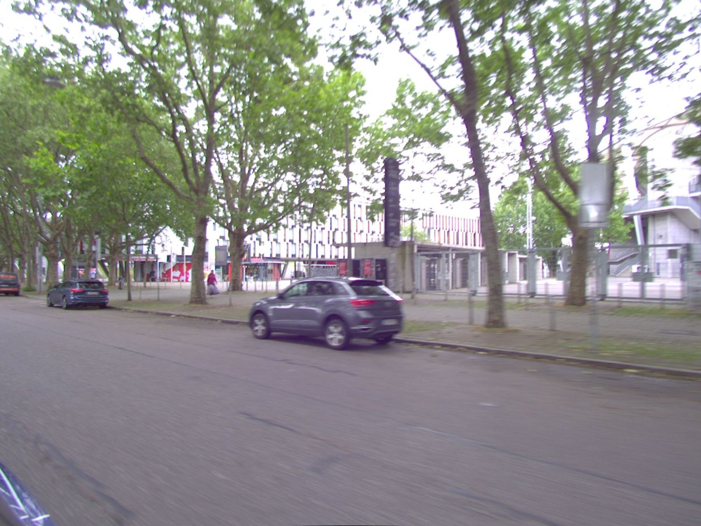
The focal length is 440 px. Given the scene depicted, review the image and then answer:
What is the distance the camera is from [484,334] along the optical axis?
1027cm

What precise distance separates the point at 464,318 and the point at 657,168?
69.0 metres

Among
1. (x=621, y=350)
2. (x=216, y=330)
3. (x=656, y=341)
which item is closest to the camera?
(x=621, y=350)

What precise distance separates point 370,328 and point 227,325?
764 centimetres

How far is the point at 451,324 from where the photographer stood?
492 inches

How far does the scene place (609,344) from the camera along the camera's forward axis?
8.89 metres

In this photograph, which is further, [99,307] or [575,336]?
[99,307]

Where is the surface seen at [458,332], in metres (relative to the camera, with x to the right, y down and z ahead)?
(2.62, 1.66, 10.65)

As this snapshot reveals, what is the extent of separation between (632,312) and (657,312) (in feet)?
2.37

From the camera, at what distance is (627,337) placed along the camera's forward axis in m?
9.75

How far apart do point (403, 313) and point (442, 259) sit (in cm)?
2172

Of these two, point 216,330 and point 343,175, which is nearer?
point 216,330

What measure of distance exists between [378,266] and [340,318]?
18.9 metres

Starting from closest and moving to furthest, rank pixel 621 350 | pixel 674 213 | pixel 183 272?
1. pixel 621 350
2. pixel 674 213
3. pixel 183 272

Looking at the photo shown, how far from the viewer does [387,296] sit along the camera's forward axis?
31.8ft

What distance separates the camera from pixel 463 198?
2187cm

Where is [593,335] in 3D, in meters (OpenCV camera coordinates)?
(5.57, 1.62, 10.01)

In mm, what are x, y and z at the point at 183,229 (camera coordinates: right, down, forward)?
(-15700, -3014, 41220)

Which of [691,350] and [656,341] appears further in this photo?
[656,341]

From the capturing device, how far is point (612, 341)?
9.17 meters

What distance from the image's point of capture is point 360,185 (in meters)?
26.5

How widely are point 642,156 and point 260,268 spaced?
65157mm

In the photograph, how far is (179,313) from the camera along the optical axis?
59.4ft
